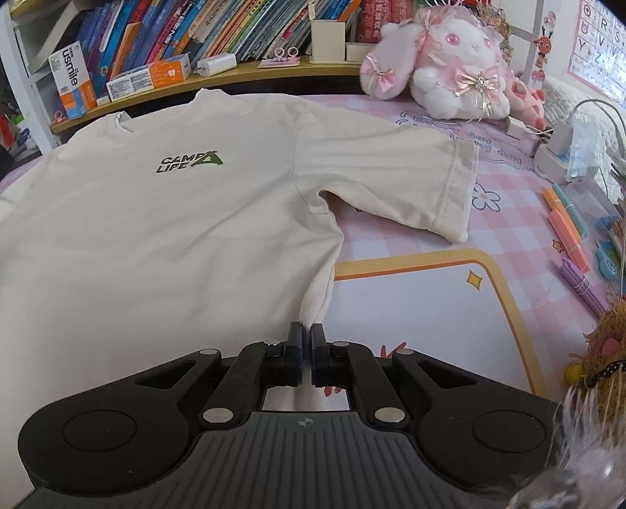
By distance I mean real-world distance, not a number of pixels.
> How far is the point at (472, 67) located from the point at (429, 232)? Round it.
Just about 27 centimeters.
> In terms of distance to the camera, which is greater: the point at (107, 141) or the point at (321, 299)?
The point at (107, 141) is deeper.
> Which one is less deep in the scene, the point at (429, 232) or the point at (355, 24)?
Looks like the point at (429, 232).
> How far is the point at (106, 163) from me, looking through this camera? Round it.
Roughly 31 centimeters from the viewpoint.
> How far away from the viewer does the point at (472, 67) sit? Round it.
That's 28 centimeters.
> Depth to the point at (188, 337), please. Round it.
Around 17 centimeters.
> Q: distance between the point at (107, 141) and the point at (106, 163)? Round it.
They're about 7 centimeters apart.
